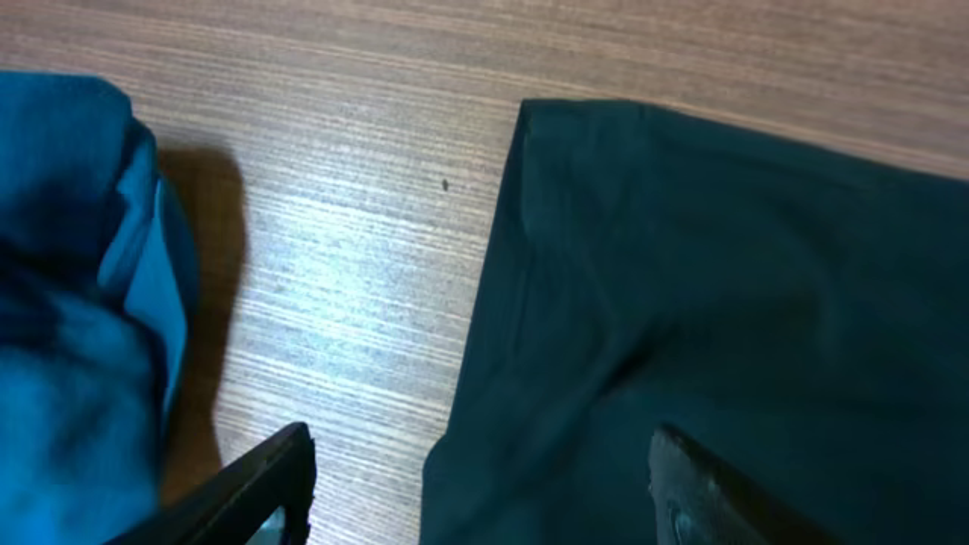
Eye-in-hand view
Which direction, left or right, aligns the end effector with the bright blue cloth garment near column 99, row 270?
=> left
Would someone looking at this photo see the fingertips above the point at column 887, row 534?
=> yes
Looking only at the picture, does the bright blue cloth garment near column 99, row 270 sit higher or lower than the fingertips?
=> higher
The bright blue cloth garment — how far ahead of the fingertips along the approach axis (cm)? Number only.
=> 9.3
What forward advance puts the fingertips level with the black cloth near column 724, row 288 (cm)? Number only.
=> 9.1
